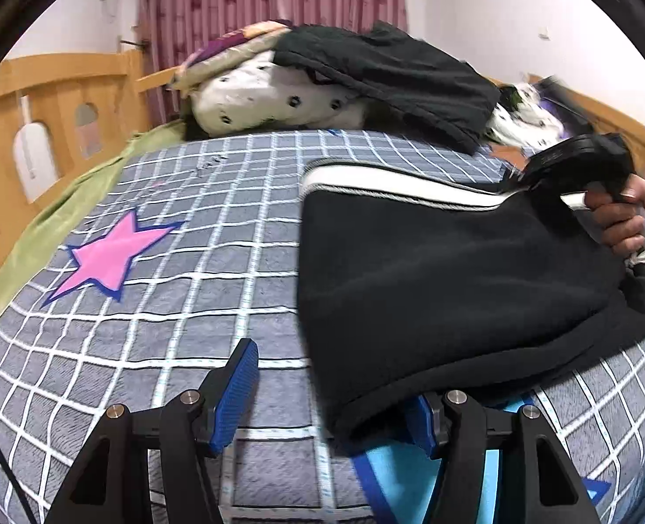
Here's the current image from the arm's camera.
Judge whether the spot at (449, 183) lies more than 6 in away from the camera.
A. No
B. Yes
B
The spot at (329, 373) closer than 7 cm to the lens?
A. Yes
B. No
B
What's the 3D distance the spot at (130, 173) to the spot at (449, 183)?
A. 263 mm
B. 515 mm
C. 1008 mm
B
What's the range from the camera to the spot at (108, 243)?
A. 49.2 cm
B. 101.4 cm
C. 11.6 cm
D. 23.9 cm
D
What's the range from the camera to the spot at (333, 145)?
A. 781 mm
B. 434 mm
B
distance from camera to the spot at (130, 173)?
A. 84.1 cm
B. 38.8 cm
B
